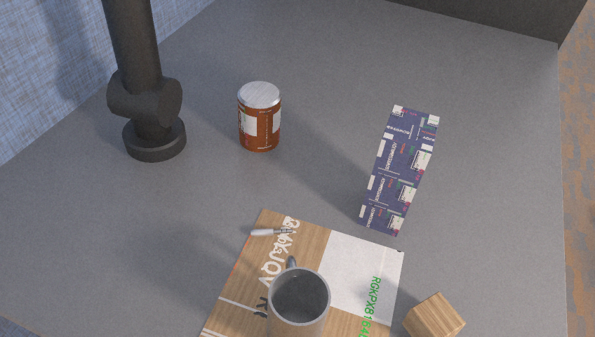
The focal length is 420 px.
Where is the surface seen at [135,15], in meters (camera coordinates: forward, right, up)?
(0.565, -0.218, 0.204)

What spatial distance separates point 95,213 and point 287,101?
0.420 metres

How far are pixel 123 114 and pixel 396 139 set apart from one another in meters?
0.432

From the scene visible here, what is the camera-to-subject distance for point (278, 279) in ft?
1.593

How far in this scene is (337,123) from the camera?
0.833 m

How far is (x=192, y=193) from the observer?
689mm

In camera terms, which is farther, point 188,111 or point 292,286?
point 188,111

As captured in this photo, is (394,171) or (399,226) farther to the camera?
(399,226)

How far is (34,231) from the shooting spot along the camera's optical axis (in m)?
0.621

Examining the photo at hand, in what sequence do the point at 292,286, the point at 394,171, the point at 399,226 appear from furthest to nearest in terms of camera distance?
the point at 399,226, the point at 394,171, the point at 292,286

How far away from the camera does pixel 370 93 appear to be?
0.911 metres

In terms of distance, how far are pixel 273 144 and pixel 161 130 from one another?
0.195m

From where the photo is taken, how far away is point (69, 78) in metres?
0.773

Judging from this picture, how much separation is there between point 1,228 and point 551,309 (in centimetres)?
80.0

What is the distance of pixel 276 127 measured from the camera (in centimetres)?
73.3

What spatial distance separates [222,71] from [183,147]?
0.251 m

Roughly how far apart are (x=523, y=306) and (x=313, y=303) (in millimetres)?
304

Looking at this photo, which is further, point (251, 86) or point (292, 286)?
point (251, 86)

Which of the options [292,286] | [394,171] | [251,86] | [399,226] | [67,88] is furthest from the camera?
[67,88]

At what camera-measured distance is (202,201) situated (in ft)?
2.231

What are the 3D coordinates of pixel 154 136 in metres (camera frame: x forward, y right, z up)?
(0.711, -0.242, 0.054)

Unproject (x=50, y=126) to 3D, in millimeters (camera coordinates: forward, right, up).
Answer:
(768, -451, 77)

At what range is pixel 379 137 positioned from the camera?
813mm
